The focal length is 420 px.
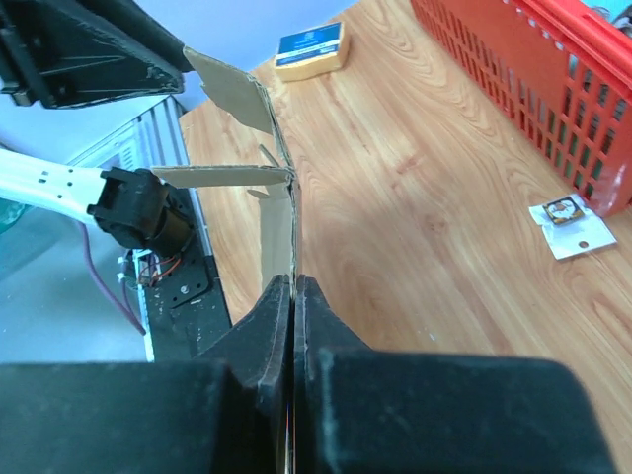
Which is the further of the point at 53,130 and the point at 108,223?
the point at 53,130

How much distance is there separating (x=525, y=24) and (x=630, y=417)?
12.75 inches

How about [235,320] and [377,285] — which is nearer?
[377,285]

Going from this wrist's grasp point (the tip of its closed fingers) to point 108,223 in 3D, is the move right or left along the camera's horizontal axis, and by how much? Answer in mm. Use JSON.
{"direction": "left", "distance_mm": 227}

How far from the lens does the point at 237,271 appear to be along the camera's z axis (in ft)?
1.835

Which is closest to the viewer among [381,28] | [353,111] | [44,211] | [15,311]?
[353,111]

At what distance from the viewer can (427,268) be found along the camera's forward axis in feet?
1.539

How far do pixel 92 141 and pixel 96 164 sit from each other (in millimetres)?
46

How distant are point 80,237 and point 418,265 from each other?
1.863 feet

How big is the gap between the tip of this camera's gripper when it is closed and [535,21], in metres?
0.277

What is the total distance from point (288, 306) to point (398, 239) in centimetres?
39.9

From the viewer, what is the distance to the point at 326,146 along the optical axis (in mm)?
587

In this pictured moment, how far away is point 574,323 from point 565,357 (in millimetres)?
33

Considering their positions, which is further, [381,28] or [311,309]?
[381,28]

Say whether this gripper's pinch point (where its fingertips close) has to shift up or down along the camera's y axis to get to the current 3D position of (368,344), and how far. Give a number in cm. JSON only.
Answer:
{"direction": "down", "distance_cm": 9.8}

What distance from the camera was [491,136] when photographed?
1.648 feet

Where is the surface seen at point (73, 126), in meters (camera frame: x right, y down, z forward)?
(-0.436, -0.198, 0.733)

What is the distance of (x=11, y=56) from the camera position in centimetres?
22.6

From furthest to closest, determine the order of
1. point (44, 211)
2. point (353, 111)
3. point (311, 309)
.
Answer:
point (44, 211) → point (353, 111) → point (311, 309)

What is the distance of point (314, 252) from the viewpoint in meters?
0.530

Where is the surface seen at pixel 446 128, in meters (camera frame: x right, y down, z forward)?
(0.160, -0.133, 0.527)

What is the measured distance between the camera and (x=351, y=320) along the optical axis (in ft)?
1.565

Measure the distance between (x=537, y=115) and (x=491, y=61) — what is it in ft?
0.253

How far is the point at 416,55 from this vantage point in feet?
1.934

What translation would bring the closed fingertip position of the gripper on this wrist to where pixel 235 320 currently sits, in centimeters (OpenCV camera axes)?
(-8.7, 8.8, 38.0)

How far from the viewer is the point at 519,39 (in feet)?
1.123

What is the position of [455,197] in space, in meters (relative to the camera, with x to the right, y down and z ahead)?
(0.158, -0.045, 0.489)
